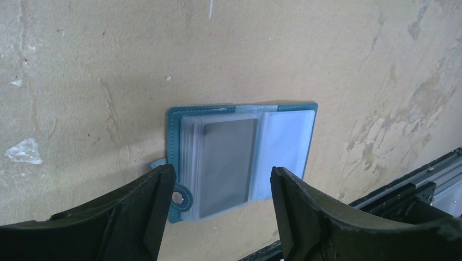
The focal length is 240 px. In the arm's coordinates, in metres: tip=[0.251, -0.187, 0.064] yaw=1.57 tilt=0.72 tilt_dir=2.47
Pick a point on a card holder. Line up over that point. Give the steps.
Card holder: at (230, 141)
Spot straight below the gripper: (199, 149)
Gap right in the picture ≈ 0.027 m
Gap up in the picture ≈ 0.002 m
Picture right, in the arm's axes = (cos(yaw), sin(yaw)) = (cos(1.57), sin(1.57)) = (0.001, 1.000)
Picture up, in the arm's axes = (-sin(yaw), cos(yaw)) = (-1.000, 0.001)
Move = gap right · picture right + gap up · picture up = 0.027 · (0.001, 1.000) + 0.002 · (-1.000, 0.001) = (-0.002, 0.027) m
Goal = tip + move = (0.251, -0.187) + (-0.002, 0.027) = (0.249, -0.160) m
Length of the move = √((-0.002)² + 0.027²) = 0.027 m
Lined up already (within 0.02 m)? 0.027 ≥ 0.02, so no
